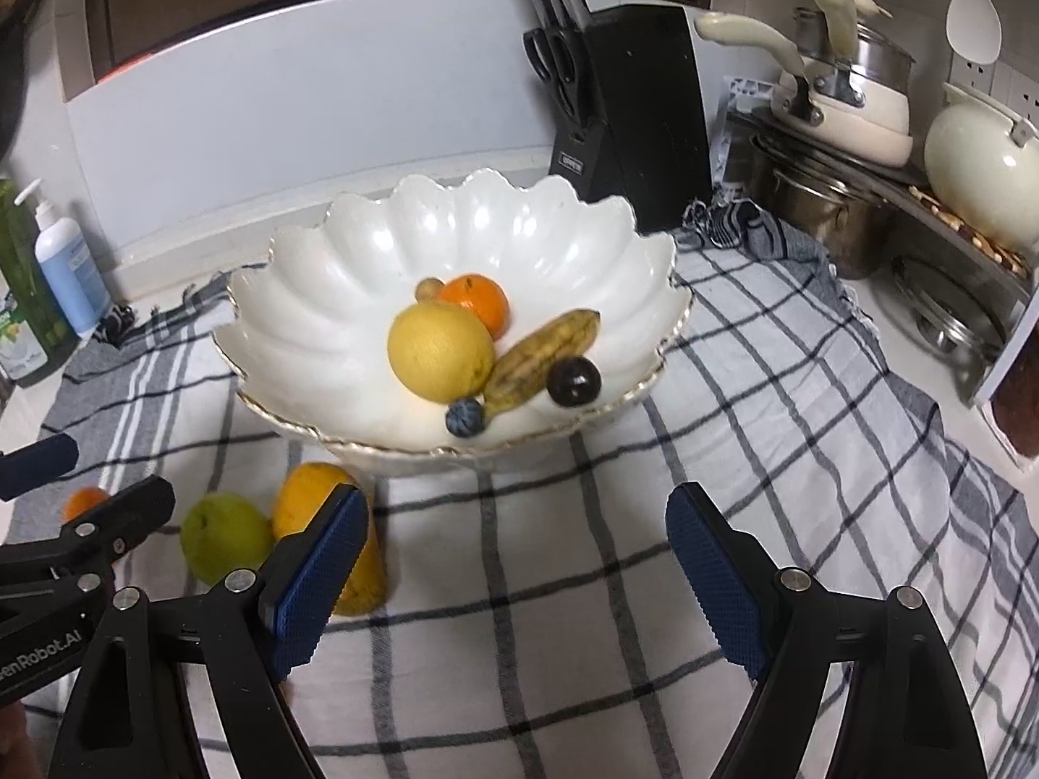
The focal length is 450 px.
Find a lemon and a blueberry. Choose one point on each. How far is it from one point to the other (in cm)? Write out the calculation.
Lemon: at (439, 346), depth ≈ 21.7 cm
Blueberry: at (572, 382), depth ≈ 23.0 cm
Difference across the image ≈ 6.9 cm
Depth difference = 23.0 - 21.7 = 1.3 cm
Total distance = √(difference across the image² + depth difference²) = √(6.9² + 1.3²) = 7.0 cm
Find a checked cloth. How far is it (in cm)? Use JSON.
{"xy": [540, 660], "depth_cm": 15.8}
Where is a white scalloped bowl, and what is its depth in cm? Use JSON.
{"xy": [302, 343], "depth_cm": 27.5}
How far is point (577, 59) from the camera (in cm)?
28.7
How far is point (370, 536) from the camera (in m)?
0.180
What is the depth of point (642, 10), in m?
0.279
